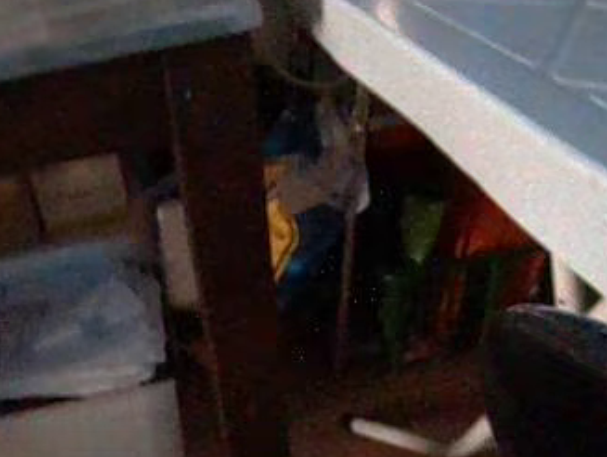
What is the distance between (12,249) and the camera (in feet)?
3.202

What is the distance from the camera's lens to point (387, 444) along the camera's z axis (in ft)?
3.323

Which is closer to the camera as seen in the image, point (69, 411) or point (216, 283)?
point (216, 283)

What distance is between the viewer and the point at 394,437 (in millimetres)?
997

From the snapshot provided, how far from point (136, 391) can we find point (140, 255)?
192 millimetres

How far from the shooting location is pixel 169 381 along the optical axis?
88.6 cm

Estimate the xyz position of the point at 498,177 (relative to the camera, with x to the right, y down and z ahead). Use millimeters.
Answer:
(76, -19, 314)

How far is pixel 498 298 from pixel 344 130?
37.1 centimetres

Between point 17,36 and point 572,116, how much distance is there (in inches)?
13.00

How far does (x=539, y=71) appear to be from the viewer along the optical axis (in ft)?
1.083

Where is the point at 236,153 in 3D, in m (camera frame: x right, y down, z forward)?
(-0.047, -0.051, 0.525)

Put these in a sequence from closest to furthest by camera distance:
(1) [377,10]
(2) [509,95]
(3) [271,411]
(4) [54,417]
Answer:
(2) [509,95] < (1) [377,10] < (3) [271,411] < (4) [54,417]

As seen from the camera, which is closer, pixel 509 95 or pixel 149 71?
pixel 509 95

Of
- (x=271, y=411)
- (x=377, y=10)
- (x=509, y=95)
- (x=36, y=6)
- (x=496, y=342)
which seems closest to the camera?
(x=496, y=342)

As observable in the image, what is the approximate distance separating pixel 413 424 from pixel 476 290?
20.1 cm

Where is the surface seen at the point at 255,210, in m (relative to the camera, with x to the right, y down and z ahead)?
(-0.037, -0.012, 0.563)

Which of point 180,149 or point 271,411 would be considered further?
point 271,411

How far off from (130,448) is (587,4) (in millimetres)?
748

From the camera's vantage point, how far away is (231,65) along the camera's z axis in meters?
0.482

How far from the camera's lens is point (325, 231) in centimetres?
93.7

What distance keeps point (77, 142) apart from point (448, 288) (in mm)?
680

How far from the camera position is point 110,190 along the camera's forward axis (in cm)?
106.0

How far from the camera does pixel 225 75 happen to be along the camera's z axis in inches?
19.09
